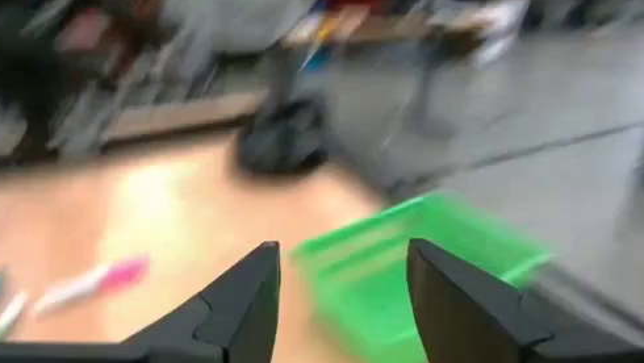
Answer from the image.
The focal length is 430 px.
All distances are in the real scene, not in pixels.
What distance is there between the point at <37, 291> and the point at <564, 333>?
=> 0.414 m
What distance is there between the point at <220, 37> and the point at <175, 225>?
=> 0.208 m
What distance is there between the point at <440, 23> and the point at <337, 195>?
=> 2.482 m
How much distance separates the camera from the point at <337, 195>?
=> 0.506 m
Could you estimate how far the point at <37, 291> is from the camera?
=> 0.354 m
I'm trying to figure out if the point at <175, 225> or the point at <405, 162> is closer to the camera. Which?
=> The point at <175, 225>
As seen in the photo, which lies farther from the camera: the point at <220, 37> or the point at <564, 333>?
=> The point at <220, 37>
